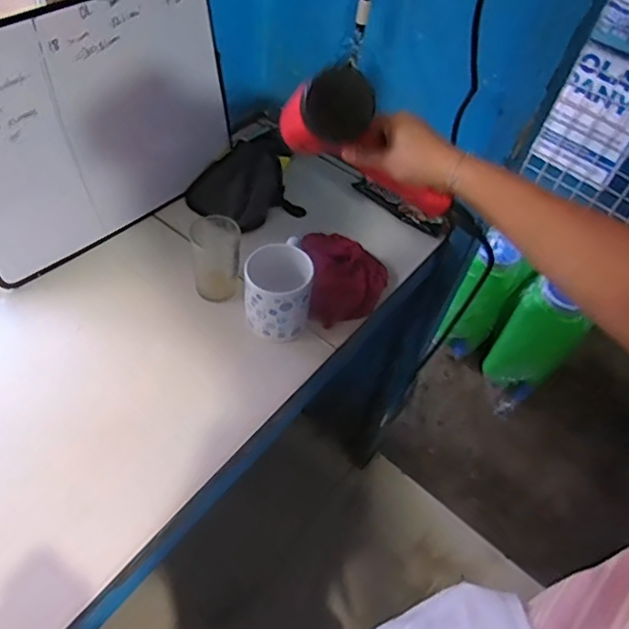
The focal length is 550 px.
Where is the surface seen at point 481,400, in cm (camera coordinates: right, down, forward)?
(51.7, 26.4, 176.7)

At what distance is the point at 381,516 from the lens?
1.516 m

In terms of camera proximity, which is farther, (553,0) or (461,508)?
(461,508)

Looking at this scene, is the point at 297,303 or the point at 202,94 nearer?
the point at 297,303

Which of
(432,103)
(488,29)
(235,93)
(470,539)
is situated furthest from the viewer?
(470,539)

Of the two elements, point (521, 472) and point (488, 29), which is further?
point (521, 472)

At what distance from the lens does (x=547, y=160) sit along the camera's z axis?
5.408ft

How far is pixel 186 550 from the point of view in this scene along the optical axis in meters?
1.406

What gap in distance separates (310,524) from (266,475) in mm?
179

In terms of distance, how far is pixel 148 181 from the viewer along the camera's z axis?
0.774m

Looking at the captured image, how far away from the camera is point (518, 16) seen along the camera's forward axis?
62.7 cm

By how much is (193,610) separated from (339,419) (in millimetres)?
587

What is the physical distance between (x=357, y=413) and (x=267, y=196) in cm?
87.8

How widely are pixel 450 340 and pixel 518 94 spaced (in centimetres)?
120.1

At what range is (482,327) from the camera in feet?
5.537

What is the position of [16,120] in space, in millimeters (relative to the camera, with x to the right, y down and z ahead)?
(-334, -218, 589)

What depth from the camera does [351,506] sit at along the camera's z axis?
154.8cm

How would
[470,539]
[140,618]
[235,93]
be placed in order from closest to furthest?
[235,93], [140,618], [470,539]

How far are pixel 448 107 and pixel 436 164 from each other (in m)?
0.284

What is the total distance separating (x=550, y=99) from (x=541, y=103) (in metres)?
0.010

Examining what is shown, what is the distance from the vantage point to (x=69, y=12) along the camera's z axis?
1.899 ft

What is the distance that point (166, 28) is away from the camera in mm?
680

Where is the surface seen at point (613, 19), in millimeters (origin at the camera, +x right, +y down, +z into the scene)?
(723, -717, 1351)
